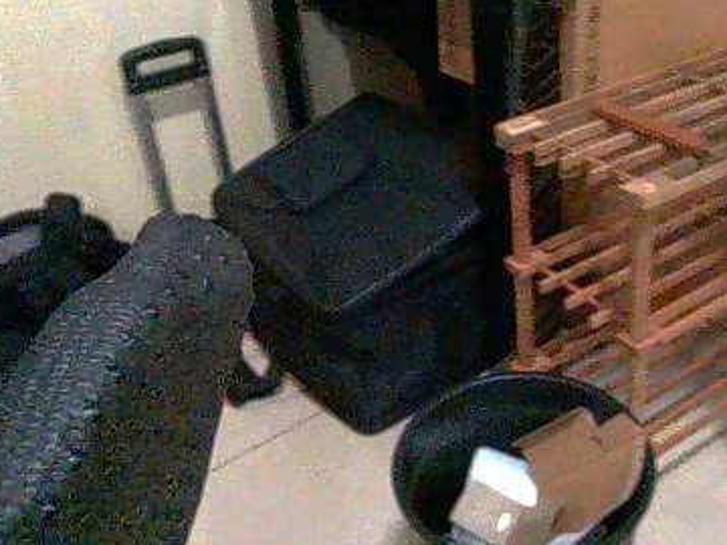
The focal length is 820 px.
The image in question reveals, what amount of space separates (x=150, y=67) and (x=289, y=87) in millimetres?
229

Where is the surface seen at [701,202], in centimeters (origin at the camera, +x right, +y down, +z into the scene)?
(34.1, -6.9, 79.1)

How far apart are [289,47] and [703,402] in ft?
2.84

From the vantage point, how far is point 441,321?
1091mm

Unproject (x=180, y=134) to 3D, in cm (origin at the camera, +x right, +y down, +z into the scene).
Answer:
(-30.8, -23.8, 143.2)

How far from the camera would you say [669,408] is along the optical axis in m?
1.03

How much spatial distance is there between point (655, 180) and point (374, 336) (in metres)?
0.42

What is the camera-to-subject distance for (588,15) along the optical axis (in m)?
0.91

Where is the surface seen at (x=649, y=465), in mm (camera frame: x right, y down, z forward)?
(254, 171, 723)

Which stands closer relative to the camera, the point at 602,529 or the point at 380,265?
the point at 602,529

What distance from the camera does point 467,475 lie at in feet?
2.85

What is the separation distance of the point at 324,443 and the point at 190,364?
1.04 meters

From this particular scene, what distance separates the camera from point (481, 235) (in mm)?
1057

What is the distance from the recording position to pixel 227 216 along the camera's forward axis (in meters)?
1.25

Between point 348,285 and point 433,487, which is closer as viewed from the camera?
point 433,487

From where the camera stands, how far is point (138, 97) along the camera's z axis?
133.3 centimetres

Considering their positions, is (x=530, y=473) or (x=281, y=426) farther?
(x=281, y=426)

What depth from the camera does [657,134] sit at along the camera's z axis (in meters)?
0.80

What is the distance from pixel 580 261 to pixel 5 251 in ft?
2.69

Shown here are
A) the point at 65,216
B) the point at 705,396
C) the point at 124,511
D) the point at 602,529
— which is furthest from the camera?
the point at 65,216

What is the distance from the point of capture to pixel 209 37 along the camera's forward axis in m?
1.39

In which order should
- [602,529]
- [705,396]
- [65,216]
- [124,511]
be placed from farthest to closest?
[65,216] > [705,396] > [602,529] > [124,511]

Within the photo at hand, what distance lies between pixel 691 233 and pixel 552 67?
0.24 meters
